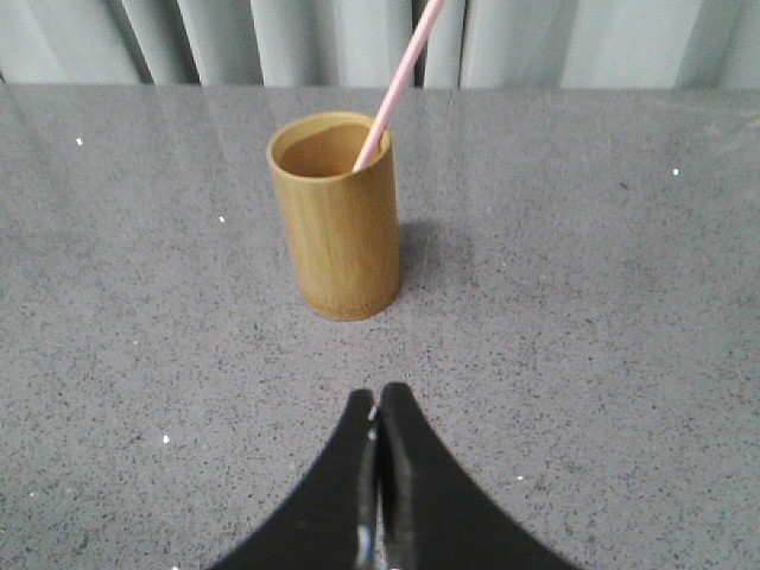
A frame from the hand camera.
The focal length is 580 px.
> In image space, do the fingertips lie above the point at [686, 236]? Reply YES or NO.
NO
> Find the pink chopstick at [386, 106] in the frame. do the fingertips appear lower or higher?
lower
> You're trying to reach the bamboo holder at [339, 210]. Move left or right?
left
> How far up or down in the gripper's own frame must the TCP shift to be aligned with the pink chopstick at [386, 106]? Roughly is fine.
4 cm up
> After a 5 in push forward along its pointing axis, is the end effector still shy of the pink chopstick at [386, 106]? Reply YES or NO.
YES
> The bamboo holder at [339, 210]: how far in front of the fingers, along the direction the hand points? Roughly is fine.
25 cm
